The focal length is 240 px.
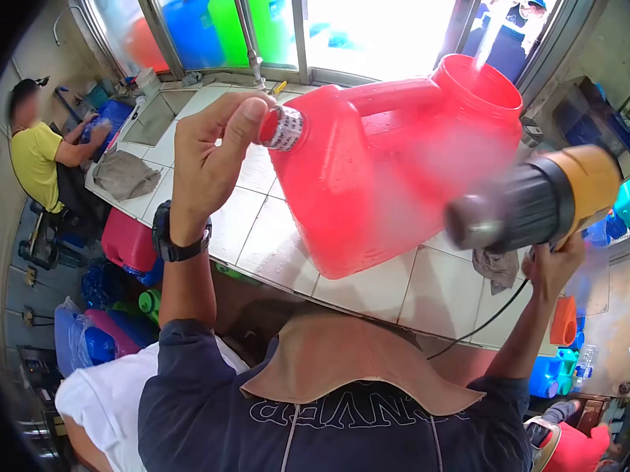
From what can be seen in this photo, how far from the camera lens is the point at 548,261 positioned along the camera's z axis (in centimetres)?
16.6

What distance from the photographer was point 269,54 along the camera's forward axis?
73.3 cm

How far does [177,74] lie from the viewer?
0.833 meters

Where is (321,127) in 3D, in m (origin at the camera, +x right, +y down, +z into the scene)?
(0.004, -0.088, 0.183)

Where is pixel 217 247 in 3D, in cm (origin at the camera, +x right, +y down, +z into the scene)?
(-25.2, 2.9, 59.1)

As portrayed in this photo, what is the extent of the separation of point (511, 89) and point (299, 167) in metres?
0.281

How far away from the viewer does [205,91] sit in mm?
822

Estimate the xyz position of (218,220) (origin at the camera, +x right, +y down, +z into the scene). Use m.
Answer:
(-0.256, -0.040, 0.603)

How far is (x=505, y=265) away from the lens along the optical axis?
483 millimetres

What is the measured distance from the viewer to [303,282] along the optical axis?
1.773 feet

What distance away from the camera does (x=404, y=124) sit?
19.6 centimetres

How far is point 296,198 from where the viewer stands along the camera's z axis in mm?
215

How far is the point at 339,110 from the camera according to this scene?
17.8cm
